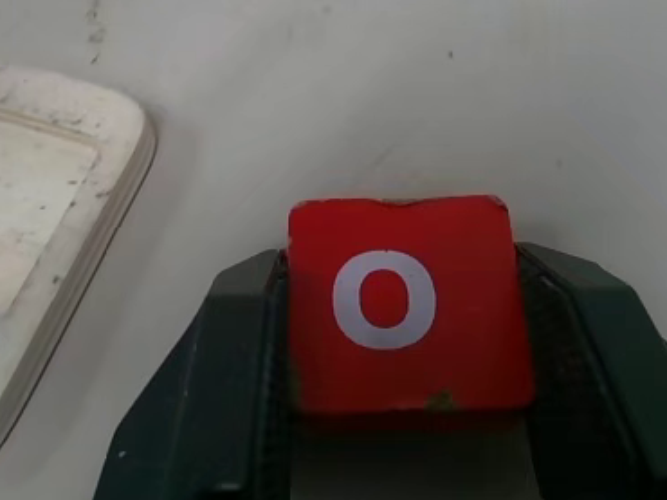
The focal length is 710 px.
**Question:** Report the depth difference of point (255, 71) with respect to point (256, 390).
**Answer:** Just about 4.8cm.

**Question:** Give me the range from the camera to point (429, 6).
**Answer:** Roughly 11.8cm.

**Question:** Give the depth of point (410, 331) relative to the camera.
**Answer:** The depth is 8.6cm.

**Question:** Q: distance between point (157, 98) and point (429, 6)?
**Answer:** The distance is about 4.8cm.

